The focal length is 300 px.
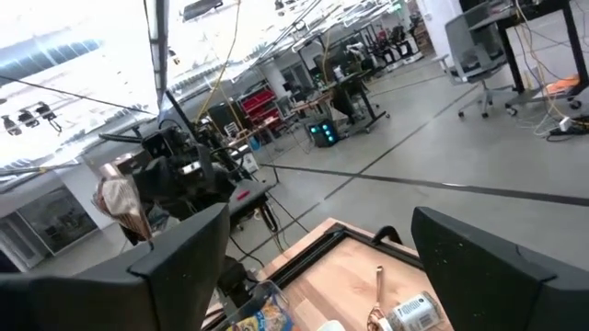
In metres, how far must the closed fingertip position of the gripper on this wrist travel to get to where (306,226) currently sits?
3.059

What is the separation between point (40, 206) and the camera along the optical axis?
4.693 meters

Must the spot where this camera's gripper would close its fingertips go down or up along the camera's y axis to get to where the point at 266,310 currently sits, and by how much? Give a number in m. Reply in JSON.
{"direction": "down", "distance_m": 0.315}

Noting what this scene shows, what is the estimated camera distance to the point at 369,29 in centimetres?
588.8

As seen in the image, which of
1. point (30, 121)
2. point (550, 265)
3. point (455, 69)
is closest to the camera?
point (550, 265)

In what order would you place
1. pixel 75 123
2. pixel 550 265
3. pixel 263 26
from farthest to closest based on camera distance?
pixel 263 26 > pixel 75 123 > pixel 550 265

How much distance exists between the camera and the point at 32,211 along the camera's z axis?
4.646 meters

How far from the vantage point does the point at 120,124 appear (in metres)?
4.922

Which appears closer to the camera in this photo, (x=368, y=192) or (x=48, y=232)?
(x=368, y=192)

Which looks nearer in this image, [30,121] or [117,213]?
[117,213]

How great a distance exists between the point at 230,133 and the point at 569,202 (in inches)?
196.50

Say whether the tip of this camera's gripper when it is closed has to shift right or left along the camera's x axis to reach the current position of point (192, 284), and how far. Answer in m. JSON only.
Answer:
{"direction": "left", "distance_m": 0.037}

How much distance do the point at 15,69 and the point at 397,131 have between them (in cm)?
442.8

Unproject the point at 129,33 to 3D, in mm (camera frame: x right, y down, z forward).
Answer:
(-1757, -1413, 3152)

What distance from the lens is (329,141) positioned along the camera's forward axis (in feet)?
17.586

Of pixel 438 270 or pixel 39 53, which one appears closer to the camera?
pixel 438 270

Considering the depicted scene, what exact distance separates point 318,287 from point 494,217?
1.706 m

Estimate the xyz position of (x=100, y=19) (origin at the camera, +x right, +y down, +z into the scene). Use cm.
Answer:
(-194.5, -147.2, 297.3)

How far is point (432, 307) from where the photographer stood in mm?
538

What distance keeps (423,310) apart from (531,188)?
204.7 cm

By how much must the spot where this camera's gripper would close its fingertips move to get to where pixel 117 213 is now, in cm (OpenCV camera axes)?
(-22.0, 3.7, 24.1)

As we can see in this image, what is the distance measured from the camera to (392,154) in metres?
3.704

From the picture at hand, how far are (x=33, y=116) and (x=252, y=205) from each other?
4.554 meters

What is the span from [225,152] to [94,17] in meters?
2.360

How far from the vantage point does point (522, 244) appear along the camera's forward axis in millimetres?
1681

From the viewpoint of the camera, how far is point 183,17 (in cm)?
358.5

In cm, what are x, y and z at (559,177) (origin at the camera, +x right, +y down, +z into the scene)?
(178.9, 7.7, 200.7)
